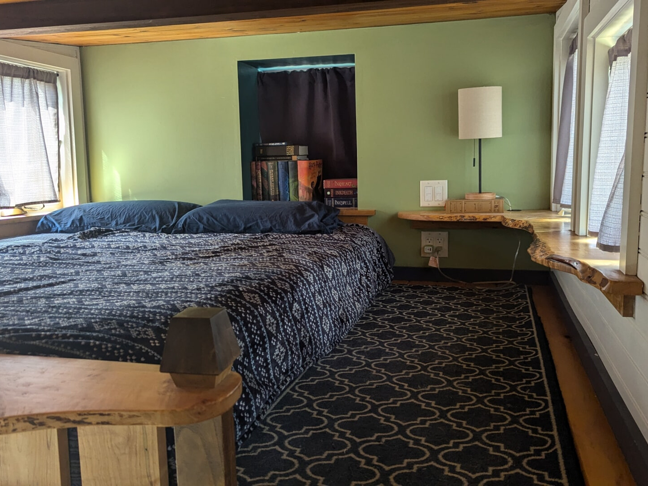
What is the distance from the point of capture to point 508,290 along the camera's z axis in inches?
150

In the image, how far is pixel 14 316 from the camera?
5.62 feet

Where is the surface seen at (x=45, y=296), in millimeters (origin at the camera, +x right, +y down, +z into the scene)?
(-894, 171, 1975)

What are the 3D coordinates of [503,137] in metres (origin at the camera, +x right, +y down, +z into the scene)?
(1.13, -0.66, 3.84)

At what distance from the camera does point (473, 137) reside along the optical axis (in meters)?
3.69

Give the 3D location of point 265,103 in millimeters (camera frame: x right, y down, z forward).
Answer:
(-429, -1030, 4520)

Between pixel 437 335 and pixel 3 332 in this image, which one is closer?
pixel 3 332

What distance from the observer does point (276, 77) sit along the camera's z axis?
14.7 feet

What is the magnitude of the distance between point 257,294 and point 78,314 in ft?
1.85

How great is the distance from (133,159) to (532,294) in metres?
2.88

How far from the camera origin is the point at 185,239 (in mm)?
3356

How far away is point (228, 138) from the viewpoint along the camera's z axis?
13.9ft

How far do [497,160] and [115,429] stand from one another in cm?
327

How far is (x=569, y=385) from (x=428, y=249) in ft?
6.31

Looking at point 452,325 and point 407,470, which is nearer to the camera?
point 407,470

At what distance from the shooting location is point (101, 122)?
4.44 meters

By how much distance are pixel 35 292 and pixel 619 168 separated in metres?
1.91

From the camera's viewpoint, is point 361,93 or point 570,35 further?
point 361,93

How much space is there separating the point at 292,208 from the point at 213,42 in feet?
4.55

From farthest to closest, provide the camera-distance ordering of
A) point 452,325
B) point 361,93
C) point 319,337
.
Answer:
point 361,93, point 452,325, point 319,337

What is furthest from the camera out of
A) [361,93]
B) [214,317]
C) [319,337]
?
[361,93]

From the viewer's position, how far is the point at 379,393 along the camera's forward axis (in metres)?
2.19

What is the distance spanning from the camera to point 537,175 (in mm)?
3826
